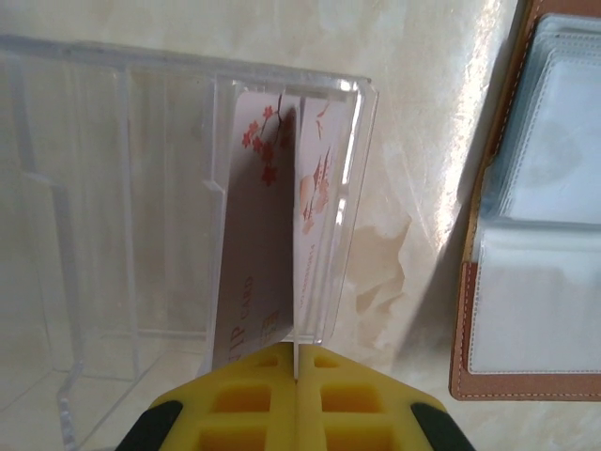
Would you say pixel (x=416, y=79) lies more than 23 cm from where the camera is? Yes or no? No.
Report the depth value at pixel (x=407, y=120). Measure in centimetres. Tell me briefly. About 13.1 cm.
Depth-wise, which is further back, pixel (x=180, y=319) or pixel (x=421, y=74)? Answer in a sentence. Pixel (x=180, y=319) is farther.
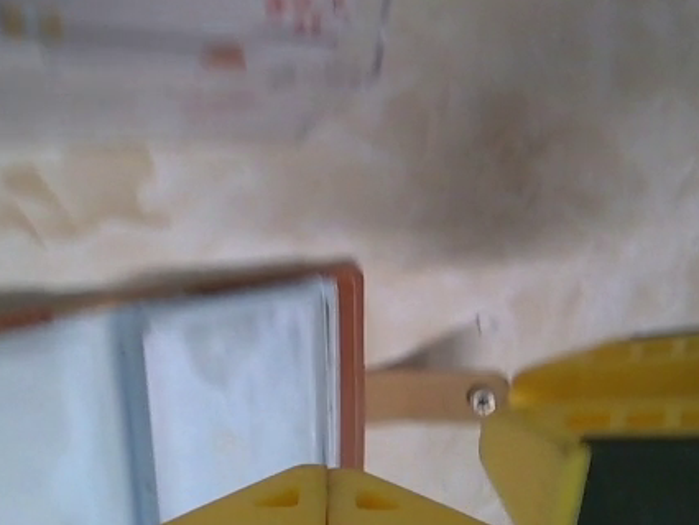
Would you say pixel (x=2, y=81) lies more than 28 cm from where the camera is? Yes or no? No.
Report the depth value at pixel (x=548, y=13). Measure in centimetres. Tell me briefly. About 24.7 cm.
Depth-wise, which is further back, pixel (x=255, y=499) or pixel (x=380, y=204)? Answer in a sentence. Pixel (x=380, y=204) is farther.
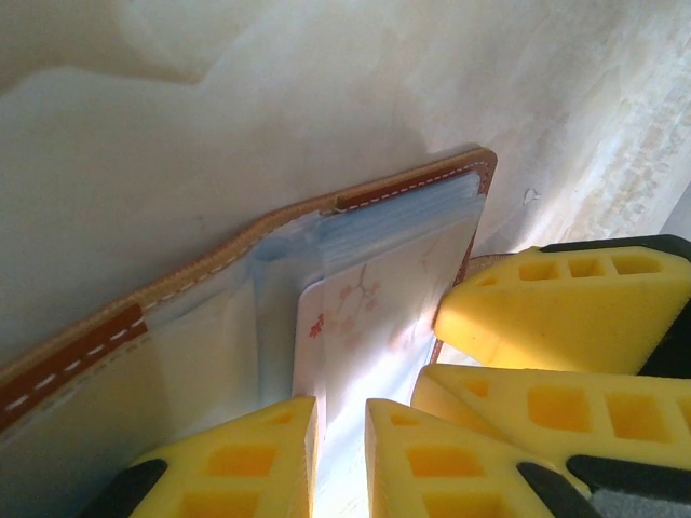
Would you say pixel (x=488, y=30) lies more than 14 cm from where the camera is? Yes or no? No.
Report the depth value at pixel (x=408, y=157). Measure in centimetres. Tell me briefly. About 9.6 cm.
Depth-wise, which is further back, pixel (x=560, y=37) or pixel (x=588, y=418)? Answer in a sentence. Pixel (x=560, y=37) is farther.
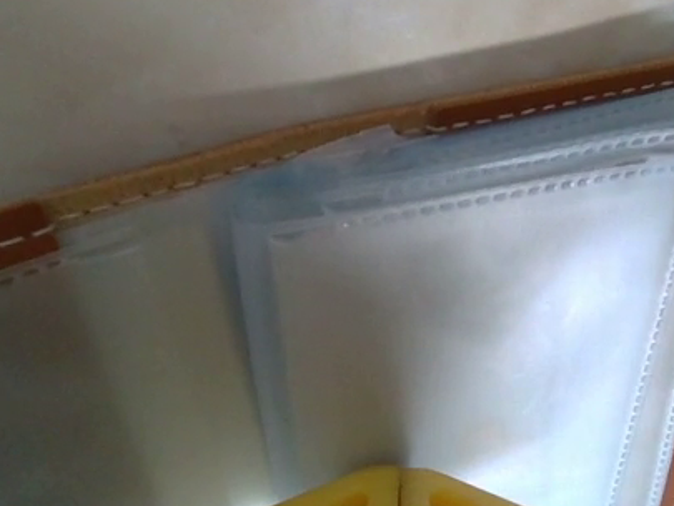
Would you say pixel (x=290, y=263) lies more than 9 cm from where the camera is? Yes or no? No.
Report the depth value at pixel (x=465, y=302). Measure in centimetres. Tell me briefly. About 7.9 cm.
